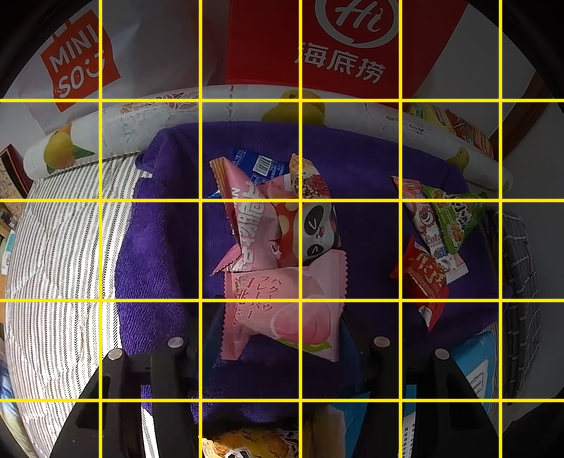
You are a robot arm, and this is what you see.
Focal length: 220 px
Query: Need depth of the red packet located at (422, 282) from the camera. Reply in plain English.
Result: It's 141 mm away.
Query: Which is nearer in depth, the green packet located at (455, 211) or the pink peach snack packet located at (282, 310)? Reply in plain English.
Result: Pretty sure it's the pink peach snack packet.
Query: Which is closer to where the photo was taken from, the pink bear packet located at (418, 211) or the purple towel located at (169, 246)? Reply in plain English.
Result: Pretty sure it's the purple towel.
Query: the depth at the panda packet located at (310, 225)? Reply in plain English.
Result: Close to 114 mm.
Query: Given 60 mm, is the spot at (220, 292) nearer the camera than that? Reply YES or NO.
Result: NO
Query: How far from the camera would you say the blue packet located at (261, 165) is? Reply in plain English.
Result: The depth is 167 mm.
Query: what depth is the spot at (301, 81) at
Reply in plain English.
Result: Roughly 178 mm from the viewpoint.
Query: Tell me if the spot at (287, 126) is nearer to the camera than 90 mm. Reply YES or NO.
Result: NO
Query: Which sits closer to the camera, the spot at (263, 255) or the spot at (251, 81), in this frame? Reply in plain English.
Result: The spot at (263, 255) is nearer.
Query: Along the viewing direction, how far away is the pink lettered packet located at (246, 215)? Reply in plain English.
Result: The pink lettered packet located at (246, 215) sits about 107 mm away.
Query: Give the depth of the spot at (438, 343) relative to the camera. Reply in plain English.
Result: Around 126 mm.
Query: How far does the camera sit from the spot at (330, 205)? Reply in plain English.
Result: About 119 mm from the camera.
